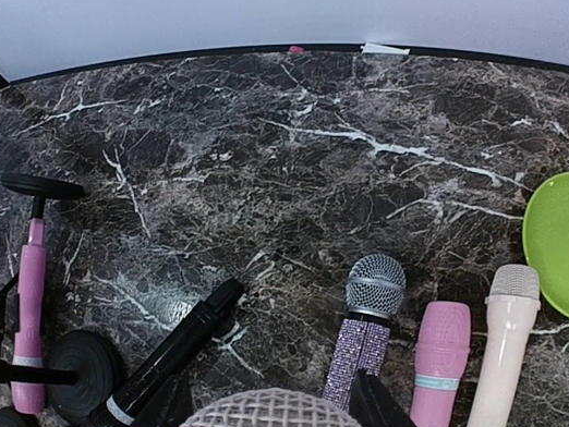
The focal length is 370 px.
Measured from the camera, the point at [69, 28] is 516 millimeters away.
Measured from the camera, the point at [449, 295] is 310 millimeters away.
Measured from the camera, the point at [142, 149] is 458 millimeters away.
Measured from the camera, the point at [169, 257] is 387 millimeters away.
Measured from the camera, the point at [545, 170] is 330 millimeters away.
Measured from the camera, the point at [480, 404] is 239 millimeters away.
